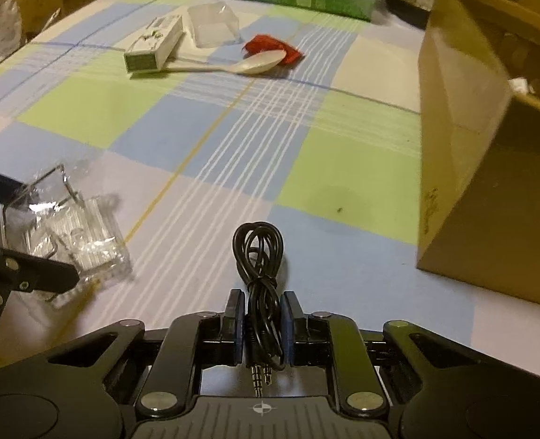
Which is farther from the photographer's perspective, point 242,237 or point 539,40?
point 539,40

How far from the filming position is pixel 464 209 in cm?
16.4

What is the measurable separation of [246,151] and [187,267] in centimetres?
11.0

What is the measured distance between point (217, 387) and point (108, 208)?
14.1 centimetres

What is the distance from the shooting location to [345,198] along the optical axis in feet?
0.81

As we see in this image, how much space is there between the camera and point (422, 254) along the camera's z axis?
0.20m

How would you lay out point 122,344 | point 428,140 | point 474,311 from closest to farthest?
point 122,344 < point 474,311 < point 428,140

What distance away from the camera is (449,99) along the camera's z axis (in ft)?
0.70

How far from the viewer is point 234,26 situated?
0.43 m

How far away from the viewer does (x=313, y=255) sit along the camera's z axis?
0.706 ft

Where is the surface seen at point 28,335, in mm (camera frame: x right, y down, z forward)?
(-142, 69, 164)

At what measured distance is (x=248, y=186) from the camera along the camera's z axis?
0.816 feet

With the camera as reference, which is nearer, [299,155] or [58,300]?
[58,300]

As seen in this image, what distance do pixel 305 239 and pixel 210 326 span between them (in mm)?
133

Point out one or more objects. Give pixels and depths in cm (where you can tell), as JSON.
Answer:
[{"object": "open cardboard box", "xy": [521, 191], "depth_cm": 14.1}, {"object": "smooth black rubbery cable", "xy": [260, 267]}]

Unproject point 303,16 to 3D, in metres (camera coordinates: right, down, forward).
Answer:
(0.054, -0.312, 0.478)

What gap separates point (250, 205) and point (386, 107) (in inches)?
7.53

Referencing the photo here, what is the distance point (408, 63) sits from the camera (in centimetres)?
40.3
